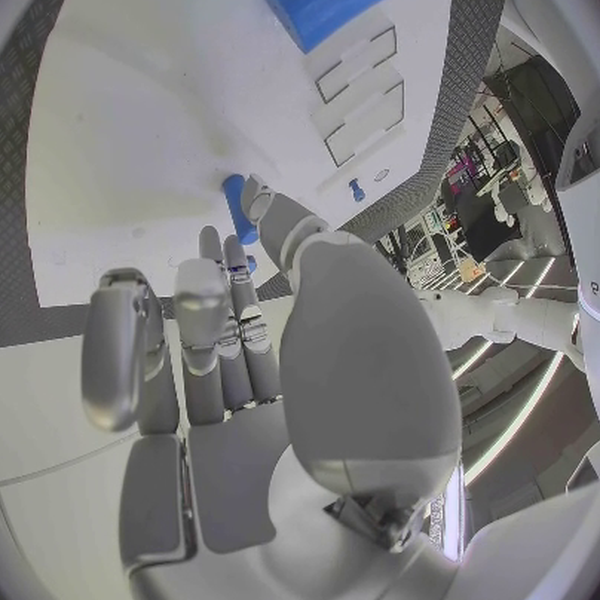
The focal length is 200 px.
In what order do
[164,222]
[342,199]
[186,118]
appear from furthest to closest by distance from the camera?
[342,199] > [164,222] > [186,118]

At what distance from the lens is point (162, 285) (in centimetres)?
21.9

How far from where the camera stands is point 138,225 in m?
0.122

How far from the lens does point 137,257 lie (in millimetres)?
150

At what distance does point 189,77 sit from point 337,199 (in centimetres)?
21.3

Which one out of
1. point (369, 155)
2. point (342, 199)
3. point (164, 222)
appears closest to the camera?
point (164, 222)

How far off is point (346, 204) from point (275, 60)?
0.214 meters

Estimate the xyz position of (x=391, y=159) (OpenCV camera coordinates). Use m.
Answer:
(0.117, -0.140, 0.213)

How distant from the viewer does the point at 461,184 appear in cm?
168.3

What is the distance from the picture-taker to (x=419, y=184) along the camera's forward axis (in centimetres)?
35.9

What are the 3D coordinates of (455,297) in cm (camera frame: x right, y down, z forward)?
(32.0, 0.1, 34.3)

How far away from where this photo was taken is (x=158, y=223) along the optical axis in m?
0.133

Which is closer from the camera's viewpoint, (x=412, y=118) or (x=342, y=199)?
(x=412, y=118)

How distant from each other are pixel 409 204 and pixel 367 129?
40.8 centimetres

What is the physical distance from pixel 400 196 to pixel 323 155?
29.0 centimetres

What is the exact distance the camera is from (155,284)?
0.206 m

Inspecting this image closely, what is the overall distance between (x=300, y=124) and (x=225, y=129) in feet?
0.181

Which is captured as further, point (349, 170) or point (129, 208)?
point (349, 170)

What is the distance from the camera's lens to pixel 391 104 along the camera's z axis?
11.1 cm

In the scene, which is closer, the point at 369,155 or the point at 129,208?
the point at 129,208

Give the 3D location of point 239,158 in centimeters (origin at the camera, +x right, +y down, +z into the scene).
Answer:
(-4.3, -8.1, 12.5)

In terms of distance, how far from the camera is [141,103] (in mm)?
59

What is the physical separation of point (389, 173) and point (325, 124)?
0.168 m
